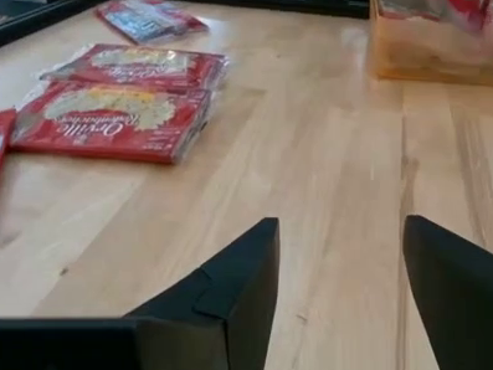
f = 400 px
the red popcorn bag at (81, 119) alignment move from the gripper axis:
left by 0.20 m / down by 0.02 m
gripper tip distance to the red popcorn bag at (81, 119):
0.32 m
